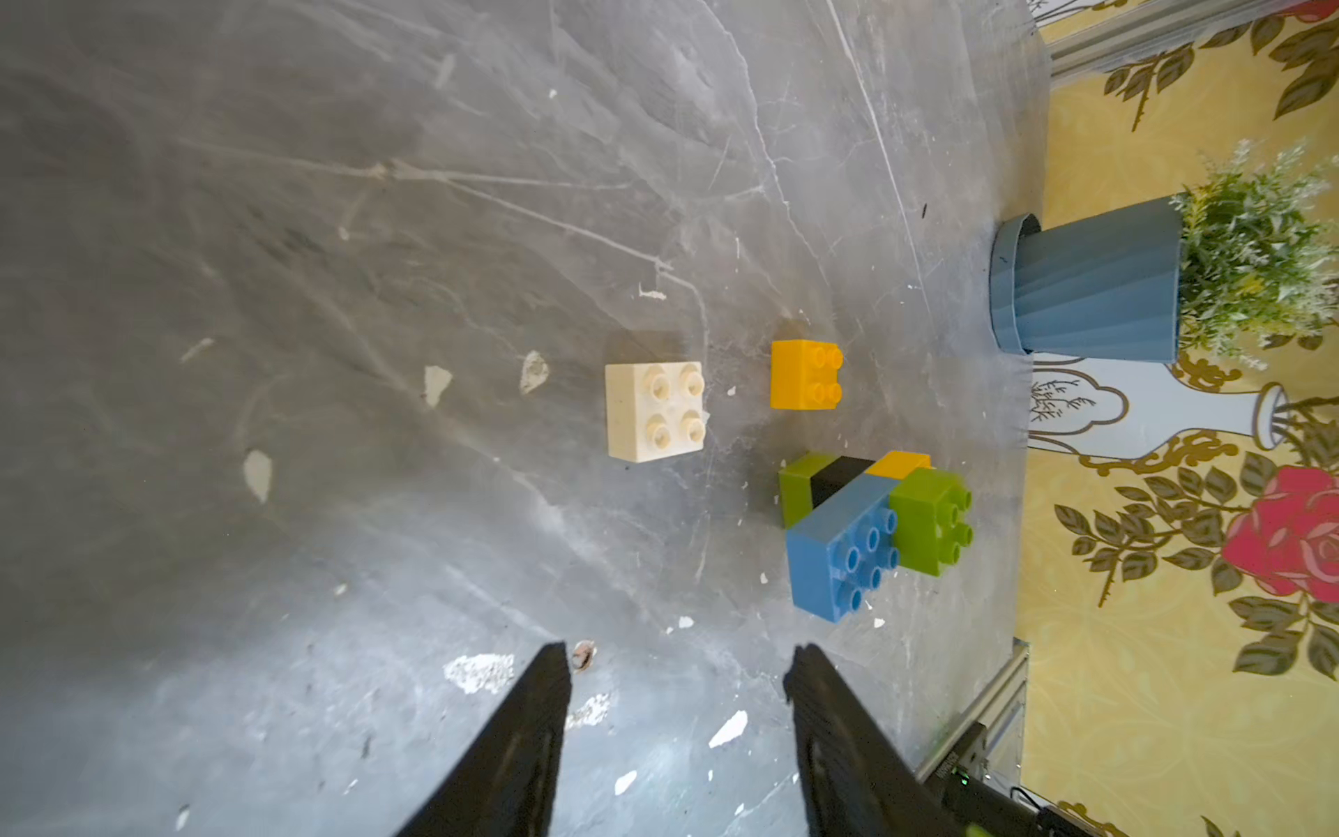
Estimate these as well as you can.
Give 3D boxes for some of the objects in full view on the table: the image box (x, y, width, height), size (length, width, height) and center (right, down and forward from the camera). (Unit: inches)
- white toy block: [605, 362, 101, 100], [1.2, 1.2, 0.9], [-0.2, -0.2, 6.7] in

